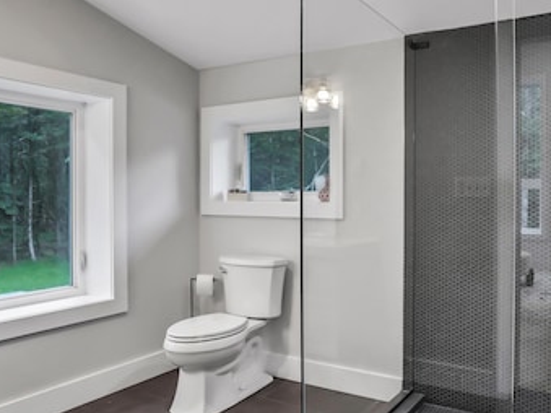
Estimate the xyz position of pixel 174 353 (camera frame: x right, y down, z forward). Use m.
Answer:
(-0.47, 0.73, 2.50)

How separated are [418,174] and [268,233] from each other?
1.10 metres

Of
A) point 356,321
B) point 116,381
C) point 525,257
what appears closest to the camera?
point 525,257

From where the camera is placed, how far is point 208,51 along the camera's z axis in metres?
3.09

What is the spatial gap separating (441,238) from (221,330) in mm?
1230

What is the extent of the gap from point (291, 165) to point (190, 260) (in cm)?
98

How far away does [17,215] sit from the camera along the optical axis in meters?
2.90

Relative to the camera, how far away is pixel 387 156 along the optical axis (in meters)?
2.42

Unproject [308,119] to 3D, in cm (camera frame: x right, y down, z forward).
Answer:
(16, -41, 221)

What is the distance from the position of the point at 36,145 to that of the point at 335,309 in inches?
75.3

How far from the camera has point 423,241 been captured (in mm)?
2337

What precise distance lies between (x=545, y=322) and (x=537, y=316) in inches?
1.8

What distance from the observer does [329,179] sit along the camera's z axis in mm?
2431

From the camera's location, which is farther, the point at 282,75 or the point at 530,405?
the point at 282,75

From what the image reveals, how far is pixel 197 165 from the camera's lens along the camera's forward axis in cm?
340

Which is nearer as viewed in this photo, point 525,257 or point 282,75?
point 525,257

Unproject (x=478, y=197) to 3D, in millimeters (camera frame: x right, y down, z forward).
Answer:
(964, -43, 2099)

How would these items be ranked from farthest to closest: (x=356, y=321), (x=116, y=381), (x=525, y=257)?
1. (x=116, y=381)
2. (x=356, y=321)
3. (x=525, y=257)

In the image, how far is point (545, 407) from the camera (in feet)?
6.40

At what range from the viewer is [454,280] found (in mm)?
2217

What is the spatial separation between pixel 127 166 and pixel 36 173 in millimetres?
462

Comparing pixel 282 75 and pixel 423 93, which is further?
pixel 282 75

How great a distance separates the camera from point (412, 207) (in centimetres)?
236
